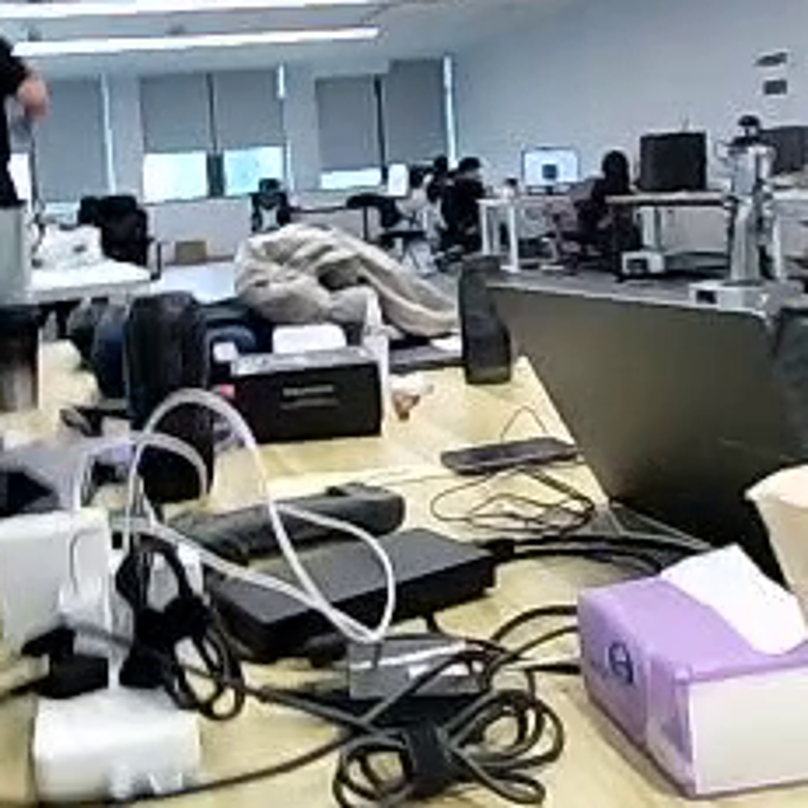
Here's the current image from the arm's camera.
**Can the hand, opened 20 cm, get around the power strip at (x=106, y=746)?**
Yes.

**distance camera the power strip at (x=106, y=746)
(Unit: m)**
About 0.573 m from the camera.

